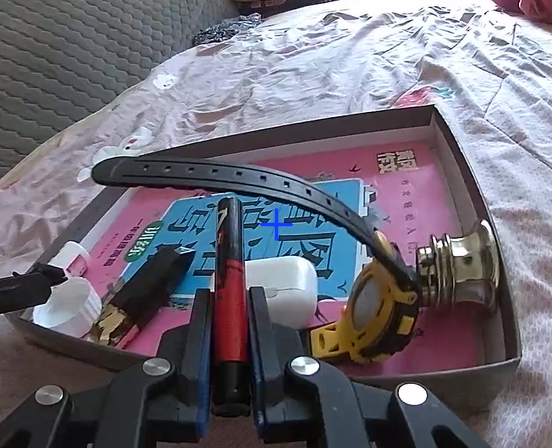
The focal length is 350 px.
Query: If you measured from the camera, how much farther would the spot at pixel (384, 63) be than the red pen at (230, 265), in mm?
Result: 353 mm
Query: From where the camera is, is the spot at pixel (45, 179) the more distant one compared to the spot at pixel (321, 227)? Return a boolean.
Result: true
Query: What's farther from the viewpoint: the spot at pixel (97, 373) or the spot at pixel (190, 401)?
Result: the spot at pixel (97, 373)
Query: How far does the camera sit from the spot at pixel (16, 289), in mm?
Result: 148 mm
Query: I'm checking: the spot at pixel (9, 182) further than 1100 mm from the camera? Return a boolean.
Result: false
